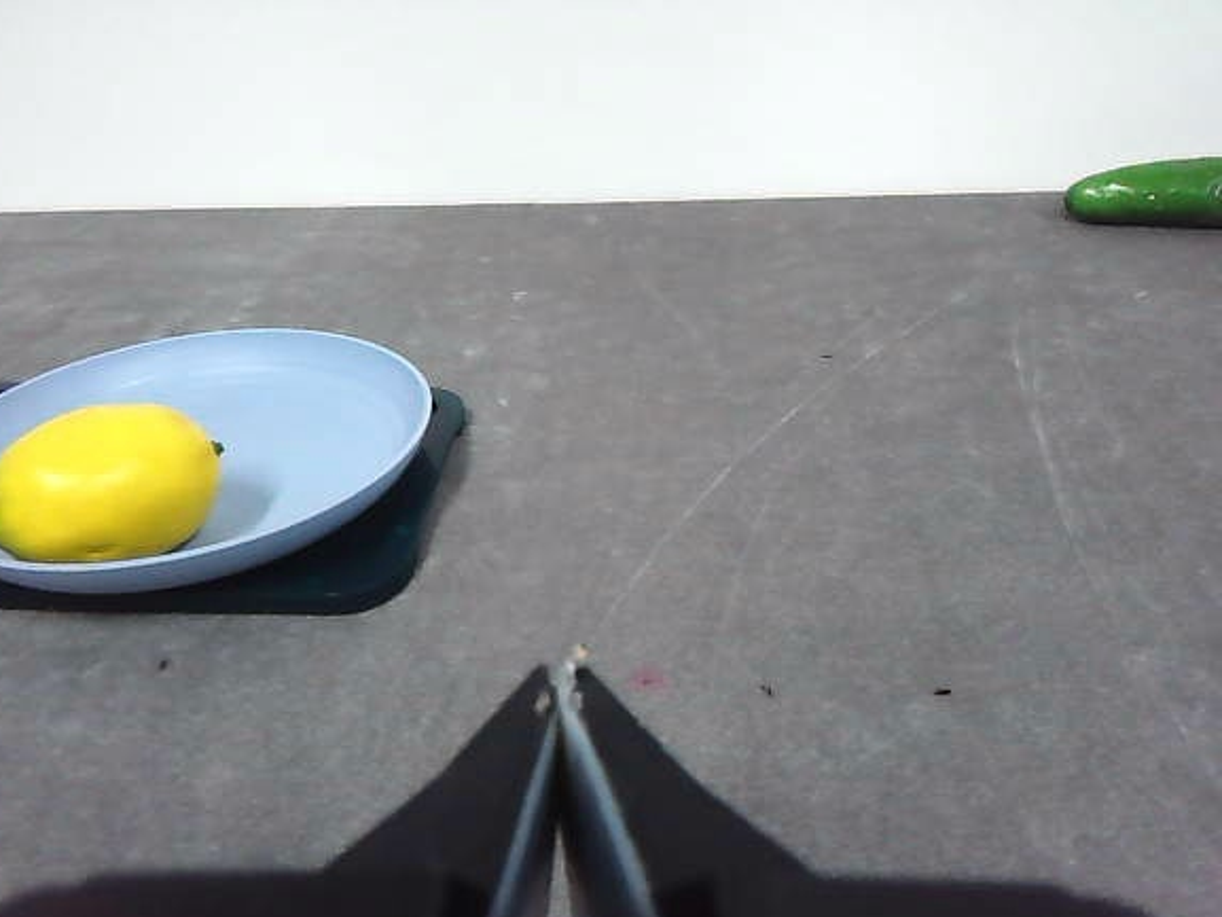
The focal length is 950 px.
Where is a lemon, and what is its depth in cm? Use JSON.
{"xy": [96, 483], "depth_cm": 31.2}
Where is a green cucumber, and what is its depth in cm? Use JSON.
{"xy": [1148, 191], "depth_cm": 60.5}
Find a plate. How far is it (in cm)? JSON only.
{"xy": [314, 424], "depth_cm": 42.3}
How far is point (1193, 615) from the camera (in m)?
0.310
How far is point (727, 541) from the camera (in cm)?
35.7
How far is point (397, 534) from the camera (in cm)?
35.9
